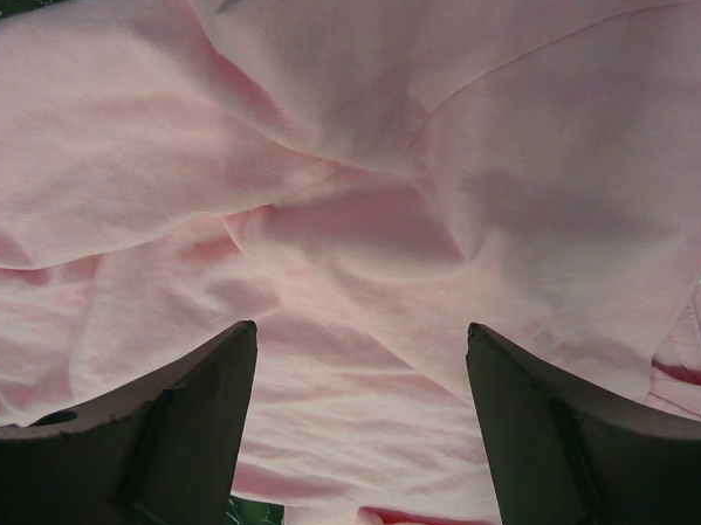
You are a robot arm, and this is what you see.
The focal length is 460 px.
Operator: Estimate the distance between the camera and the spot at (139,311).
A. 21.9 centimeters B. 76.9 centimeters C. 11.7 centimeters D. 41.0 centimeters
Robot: A.
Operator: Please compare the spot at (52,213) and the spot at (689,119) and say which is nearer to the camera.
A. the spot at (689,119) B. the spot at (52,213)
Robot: A.
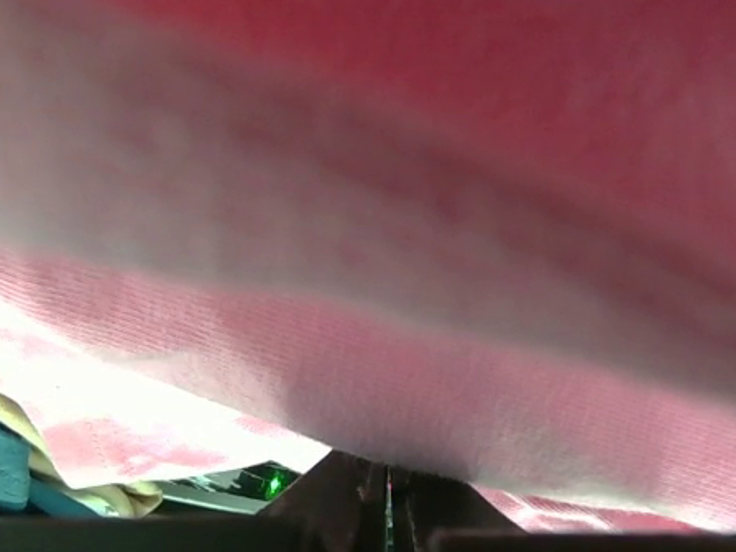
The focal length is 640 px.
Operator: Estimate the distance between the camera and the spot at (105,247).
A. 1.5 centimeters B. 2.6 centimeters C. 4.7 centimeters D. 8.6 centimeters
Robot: D.
